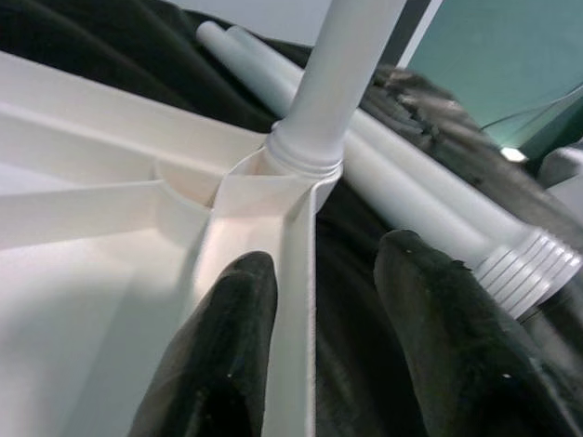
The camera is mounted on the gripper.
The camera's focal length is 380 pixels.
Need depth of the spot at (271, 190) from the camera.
185 mm

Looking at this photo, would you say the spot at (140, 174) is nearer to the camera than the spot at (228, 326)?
no

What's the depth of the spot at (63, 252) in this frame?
160 mm

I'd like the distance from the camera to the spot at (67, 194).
155 mm

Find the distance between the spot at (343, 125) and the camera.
197 mm

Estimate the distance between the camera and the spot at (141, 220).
178 mm

